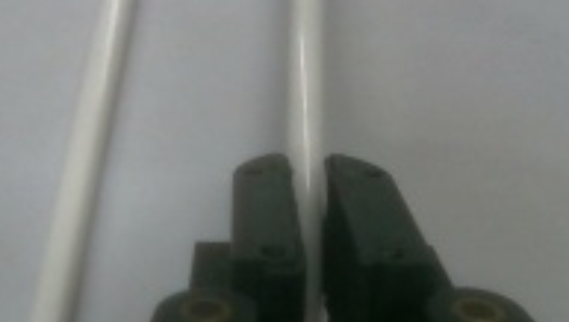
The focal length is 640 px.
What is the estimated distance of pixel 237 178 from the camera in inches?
3.63

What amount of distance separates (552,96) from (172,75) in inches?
2.93

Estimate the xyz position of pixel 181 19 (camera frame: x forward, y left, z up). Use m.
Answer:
(0.128, 0.021, 0.028)

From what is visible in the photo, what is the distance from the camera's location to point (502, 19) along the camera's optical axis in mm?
128

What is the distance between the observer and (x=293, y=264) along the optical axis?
0.076 meters

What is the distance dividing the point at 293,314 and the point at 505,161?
6.8 cm

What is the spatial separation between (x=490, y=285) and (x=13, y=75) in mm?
103

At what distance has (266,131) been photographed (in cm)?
12.6

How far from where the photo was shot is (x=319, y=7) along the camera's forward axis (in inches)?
5.06

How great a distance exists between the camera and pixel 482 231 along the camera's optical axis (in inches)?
4.91

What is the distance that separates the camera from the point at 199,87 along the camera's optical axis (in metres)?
0.127

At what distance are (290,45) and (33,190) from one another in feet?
0.192

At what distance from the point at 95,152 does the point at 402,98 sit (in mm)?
61

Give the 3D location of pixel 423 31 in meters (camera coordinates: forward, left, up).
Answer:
(0.128, -0.027, 0.026)

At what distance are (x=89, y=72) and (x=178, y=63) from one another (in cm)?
1.8

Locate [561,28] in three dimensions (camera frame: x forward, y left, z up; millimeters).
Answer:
(128, -54, 26)

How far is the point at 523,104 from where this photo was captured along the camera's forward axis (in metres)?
0.127

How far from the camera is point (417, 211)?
125mm
